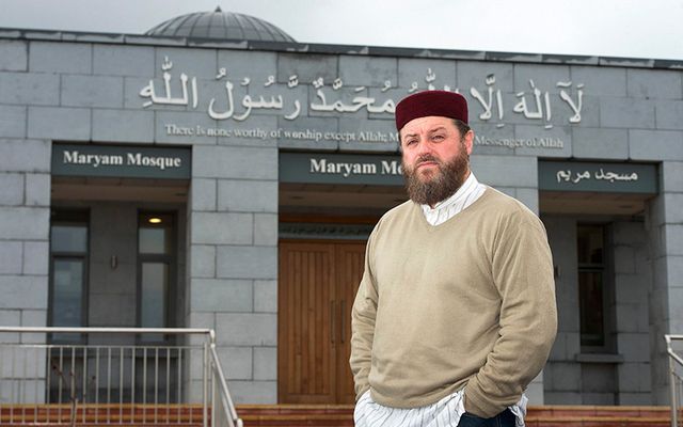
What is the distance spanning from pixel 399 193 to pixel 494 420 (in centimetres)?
1218

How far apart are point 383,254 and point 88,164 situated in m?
10.9

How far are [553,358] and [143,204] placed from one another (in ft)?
19.6

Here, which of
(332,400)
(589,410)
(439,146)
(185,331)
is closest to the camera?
(439,146)

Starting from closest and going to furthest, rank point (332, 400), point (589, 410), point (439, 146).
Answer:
point (439, 146) → point (589, 410) → point (332, 400)

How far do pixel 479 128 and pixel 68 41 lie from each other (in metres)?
4.87

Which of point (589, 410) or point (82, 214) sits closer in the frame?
point (589, 410)

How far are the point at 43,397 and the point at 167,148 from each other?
312 centimetres

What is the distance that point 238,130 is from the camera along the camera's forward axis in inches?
560

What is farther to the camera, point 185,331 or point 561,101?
point 561,101

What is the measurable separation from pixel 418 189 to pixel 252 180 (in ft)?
35.3

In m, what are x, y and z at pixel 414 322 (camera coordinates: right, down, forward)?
(0.20, 0.29, 3.30)

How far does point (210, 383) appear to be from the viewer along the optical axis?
12031 millimetres

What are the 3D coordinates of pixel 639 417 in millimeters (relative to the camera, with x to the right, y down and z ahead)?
(3151, 2159, 13039)

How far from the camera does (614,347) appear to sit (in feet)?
57.3

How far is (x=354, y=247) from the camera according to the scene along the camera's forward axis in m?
16.3

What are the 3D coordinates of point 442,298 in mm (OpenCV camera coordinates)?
(268, 225, 3279)

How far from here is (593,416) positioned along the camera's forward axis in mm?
13016

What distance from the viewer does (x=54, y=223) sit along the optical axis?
53.5ft

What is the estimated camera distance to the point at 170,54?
1422cm

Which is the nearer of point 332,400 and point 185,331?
point 185,331

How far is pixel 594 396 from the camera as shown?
1717 centimetres

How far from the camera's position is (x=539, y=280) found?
3.20 meters
